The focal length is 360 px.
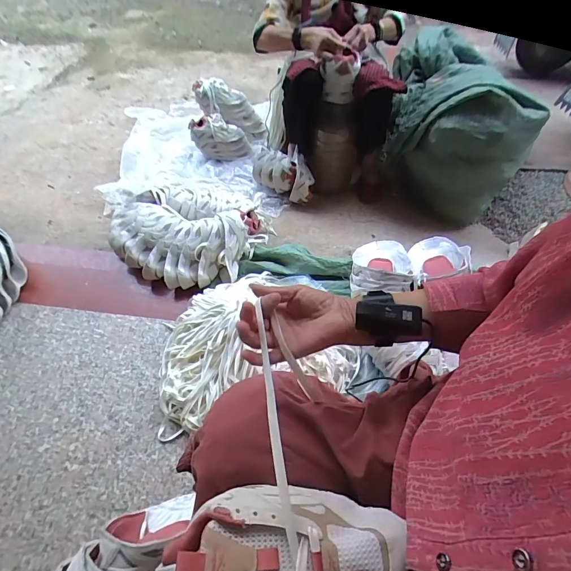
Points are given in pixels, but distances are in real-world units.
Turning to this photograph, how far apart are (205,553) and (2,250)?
1.123 meters

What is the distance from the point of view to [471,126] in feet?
3.551

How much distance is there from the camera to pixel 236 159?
1547 millimetres

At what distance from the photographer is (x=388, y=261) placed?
0.965 meters

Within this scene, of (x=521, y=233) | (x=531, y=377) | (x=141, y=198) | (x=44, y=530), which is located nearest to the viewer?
(x=531, y=377)

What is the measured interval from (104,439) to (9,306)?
0.517 metres

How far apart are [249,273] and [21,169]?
1.298m

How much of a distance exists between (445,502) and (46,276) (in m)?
1.203

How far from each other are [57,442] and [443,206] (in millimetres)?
1305

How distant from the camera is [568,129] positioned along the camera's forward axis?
5.939 feet

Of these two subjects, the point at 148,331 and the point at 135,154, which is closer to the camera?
the point at 148,331

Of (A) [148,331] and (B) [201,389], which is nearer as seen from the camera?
(B) [201,389]

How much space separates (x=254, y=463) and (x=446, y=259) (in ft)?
2.657

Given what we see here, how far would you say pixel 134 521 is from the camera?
0.707 m

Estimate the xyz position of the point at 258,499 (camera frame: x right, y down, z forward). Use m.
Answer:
(-0.026, 0.203, 0.340)

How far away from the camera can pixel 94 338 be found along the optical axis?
96.6 centimetres

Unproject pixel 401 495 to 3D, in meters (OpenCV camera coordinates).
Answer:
(0.113, 0.204, 0.348)

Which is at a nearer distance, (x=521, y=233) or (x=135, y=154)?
(x=521, y=233)

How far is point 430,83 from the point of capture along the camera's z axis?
1202 millimetres

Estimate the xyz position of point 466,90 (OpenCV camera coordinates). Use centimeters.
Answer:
(57.0, -61.4, 112.5)

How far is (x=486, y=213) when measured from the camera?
143.0 centimetres

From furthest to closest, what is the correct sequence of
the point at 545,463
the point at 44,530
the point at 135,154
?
the point at 135,154 → the point at 44,530 → the point at 545,463

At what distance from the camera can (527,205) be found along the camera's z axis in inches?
59.19
